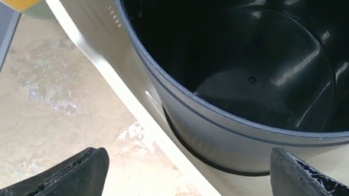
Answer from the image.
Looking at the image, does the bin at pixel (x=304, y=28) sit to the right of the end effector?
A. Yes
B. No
A
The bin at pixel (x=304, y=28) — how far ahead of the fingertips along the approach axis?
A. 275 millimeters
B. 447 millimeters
A
